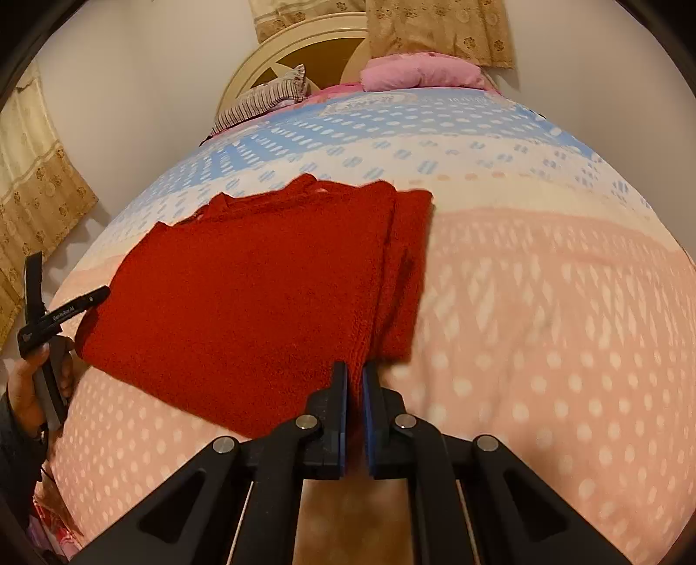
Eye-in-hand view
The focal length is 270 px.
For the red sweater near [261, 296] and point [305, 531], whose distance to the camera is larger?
the red sweater near [261, 296]
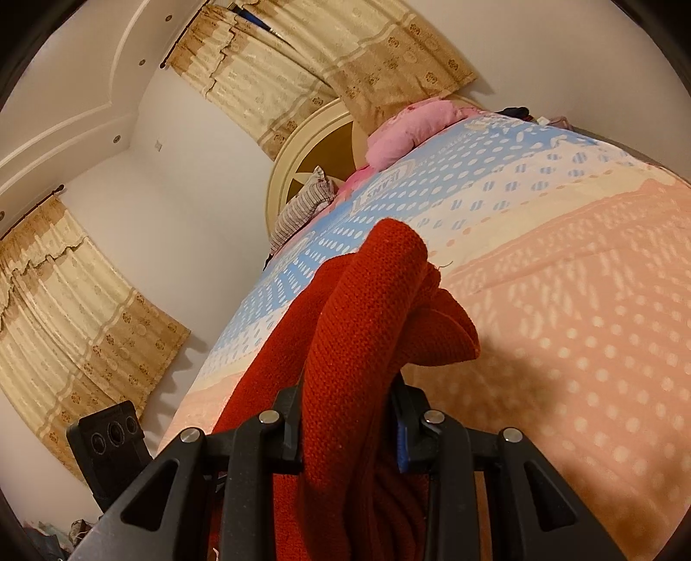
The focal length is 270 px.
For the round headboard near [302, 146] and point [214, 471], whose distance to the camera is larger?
the round headboard near [302, 146]
